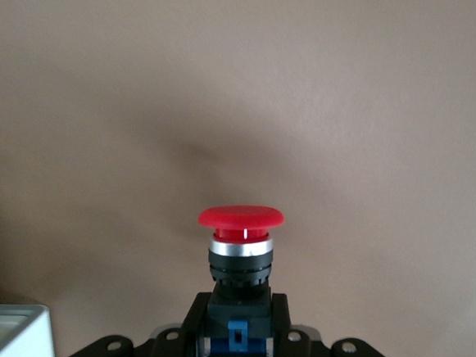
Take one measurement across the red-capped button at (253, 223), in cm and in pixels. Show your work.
Physical size ≈ 3.7 cm
Edge pixels: (203, 225), (283, 222)
Apparent size = √((283 - 203)² + (225 - 222)²) = 80 px
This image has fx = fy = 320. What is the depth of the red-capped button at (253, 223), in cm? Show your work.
Distance from the camera = focal length × physical size / apparent size = 320 × 3.7 / 80 = 14.8 cm
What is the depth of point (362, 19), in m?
0.267
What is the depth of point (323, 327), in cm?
34.5
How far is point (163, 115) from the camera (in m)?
0.286
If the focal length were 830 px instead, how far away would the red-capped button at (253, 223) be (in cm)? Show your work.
Distance from the camera = focal length × physical size / apparent size = 830 × 3.7 / 80 = 38.4 cm
